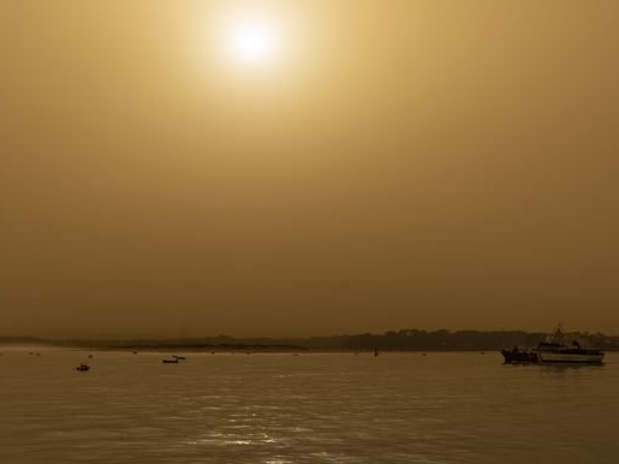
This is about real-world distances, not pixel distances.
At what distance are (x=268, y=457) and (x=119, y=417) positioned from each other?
2137cm

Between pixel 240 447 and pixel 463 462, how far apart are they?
11.7 metres

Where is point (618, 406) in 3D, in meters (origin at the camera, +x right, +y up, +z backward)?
(28.73, -16.37, -67.02)

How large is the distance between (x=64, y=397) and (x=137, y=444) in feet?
123

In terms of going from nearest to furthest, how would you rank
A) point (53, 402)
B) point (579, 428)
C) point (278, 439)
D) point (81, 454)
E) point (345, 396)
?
1. point (81, 454)
2. point (278, 439)
3. point (579, 428)
4. point (53, 402)
5. point (345, 396)

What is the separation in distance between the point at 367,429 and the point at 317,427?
3.48 m

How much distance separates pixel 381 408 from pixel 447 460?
94.4ft

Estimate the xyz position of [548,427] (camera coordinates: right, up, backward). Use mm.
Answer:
(16610, -13649, -49808)

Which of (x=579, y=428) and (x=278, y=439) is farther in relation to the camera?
(x=579, y=428)

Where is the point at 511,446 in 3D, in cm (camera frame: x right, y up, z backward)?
(1129, -1207, -3999)

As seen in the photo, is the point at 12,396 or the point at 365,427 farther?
the point at 12,396

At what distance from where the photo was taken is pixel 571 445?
40.9 meters

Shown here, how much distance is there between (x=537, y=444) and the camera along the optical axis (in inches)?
1622

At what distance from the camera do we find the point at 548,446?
40275mm

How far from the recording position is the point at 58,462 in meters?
31.7

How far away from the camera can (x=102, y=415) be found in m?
53.2

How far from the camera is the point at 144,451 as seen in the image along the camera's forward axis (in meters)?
35.8

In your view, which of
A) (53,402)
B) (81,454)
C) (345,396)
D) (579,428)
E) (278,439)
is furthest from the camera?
(345,396)

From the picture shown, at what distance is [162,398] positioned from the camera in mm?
72259

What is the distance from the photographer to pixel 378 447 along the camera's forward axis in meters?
38.1

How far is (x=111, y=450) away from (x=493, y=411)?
3598cm

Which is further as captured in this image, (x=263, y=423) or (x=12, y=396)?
(x=12, y=396)

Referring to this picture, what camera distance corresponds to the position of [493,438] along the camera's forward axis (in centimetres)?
4332
